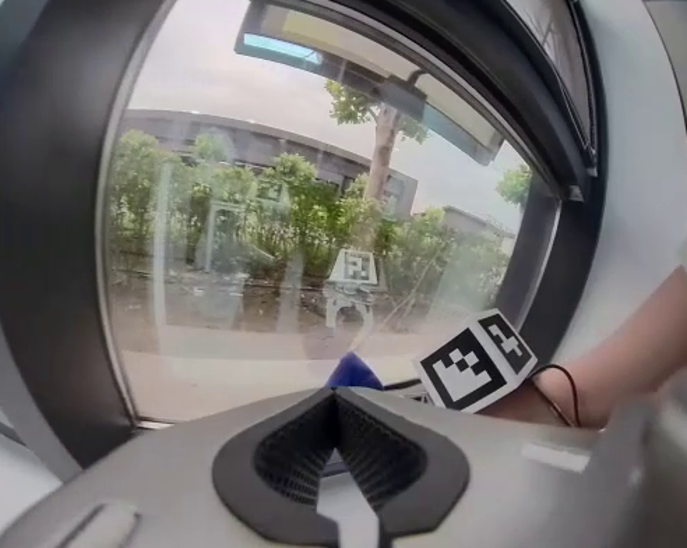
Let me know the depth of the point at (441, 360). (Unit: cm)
15.5cm
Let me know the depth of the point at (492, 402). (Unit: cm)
11.9cm
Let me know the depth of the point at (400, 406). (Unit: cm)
8.1cm
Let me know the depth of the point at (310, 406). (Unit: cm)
8.4cm
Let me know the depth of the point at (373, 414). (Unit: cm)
7.4cm
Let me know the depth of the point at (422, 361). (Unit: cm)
16.5cm
